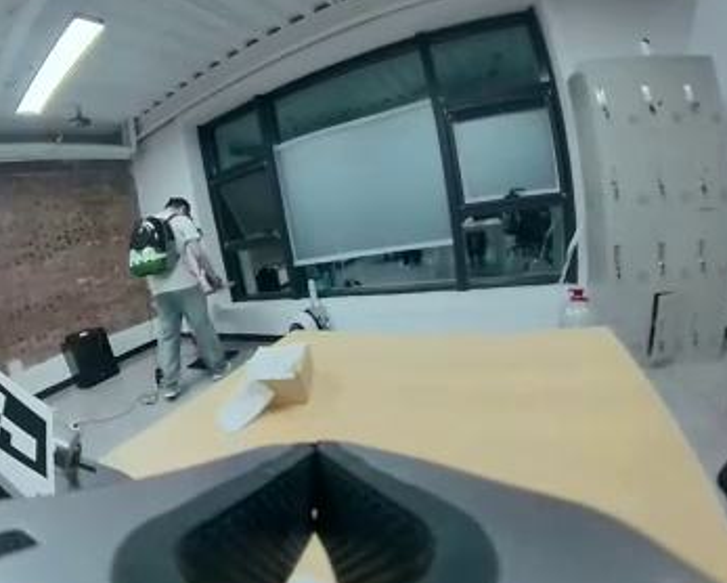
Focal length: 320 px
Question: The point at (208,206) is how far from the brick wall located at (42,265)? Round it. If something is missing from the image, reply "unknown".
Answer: 6 feet.

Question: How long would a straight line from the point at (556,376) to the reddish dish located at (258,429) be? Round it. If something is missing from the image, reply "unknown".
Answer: unknown

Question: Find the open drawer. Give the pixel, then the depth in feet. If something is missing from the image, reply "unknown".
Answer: unknown

